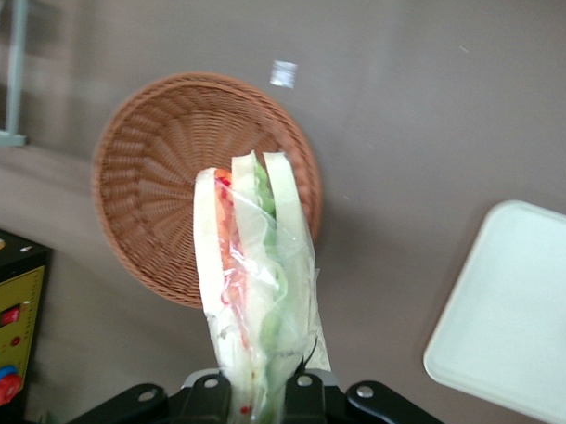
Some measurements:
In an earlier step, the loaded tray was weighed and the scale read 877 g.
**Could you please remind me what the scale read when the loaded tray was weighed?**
The scale read 877 g for the loaded tray.

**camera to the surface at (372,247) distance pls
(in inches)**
Approx. 18.8 inches.

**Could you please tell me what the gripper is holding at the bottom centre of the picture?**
It is a sandwich in clear plastic wrapping.

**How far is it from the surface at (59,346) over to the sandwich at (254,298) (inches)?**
Approx. 23.9 inches.

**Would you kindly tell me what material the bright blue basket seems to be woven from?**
The basket is actually brown rather than bright blue, and it looks like woven wicker.

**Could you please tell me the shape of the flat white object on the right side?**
It appears to be a rectangle with rounded corners, partly cut off by the edge of the photo.

